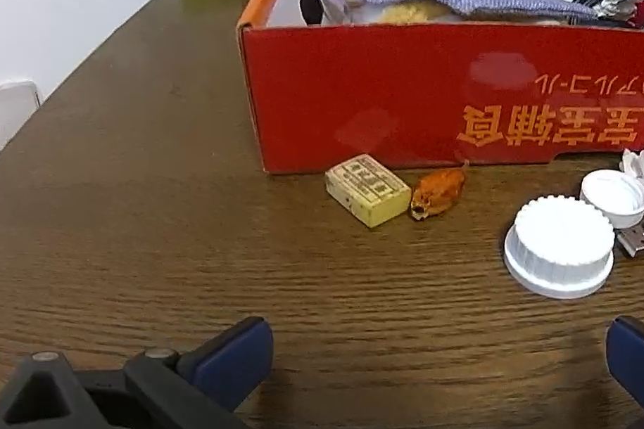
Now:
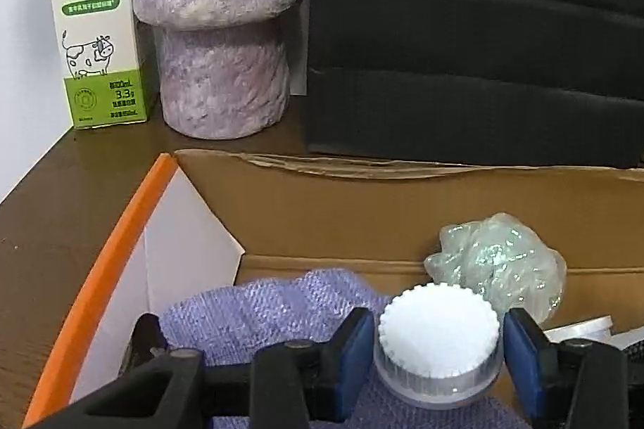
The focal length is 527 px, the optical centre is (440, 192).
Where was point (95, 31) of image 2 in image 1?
out of view
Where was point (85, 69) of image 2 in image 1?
out of view
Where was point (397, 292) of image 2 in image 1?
hidden
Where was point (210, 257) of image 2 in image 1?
out of view
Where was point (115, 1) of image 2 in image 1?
out of view
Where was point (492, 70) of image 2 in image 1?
out of view
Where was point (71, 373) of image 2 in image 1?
out of view
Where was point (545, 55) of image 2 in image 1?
out of view
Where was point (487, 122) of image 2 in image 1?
out of view
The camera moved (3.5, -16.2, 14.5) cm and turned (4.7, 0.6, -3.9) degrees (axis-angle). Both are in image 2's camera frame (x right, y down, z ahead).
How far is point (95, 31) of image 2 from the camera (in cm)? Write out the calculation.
In image 1: out of view, so can't triangulate
Depth ≈ 34.0 cm
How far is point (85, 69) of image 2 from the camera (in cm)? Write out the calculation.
In image 1: out of view, so can't triangulate
Depth ≈ 35.3 cm
